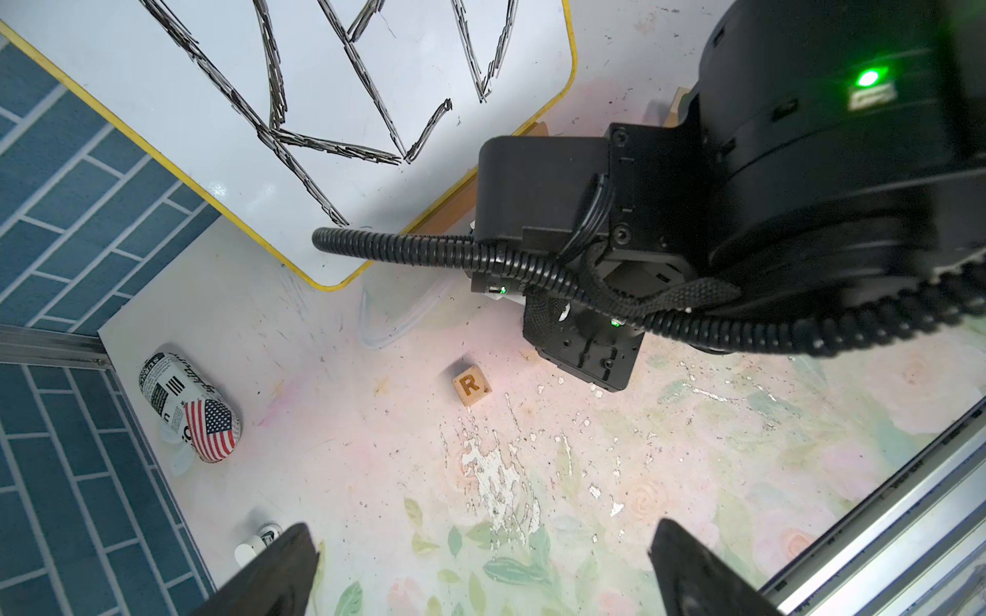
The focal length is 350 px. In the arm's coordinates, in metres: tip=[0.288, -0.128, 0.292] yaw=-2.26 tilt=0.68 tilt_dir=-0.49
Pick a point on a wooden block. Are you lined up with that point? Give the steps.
Wooden block: at (470, 383)
Going straight down, the gripper lands at: (522, 433)
Gap right in the picture: about -0.051 m
Gap up in the picture: about 0.048 m
Picture right, in the arm's axes = (cos(yaw), sin(yaw)) = (cos(-2.26), sin(-2.26)) = (-0.636, -0.772)
Picture up, in the arm's axes = (-sin(yaw), cos(yaw)) = (0.772, -0.636)
Move = gap right * picture right + gap up * picture up = -0.051 * (-0.636, -0.772) + 0.048 * (0.772, -0.636) = (0.069, 0.009) m
New position = tip + move = (0.288, -0.128) + (0.069, 0.009) = (0.357, -0.119) m
Distance to move = sqrt(0.069^2 + 0.009^2) = 0.070 m
Lined up (within 0.02 m)? 0.070 >= 0.02, so no
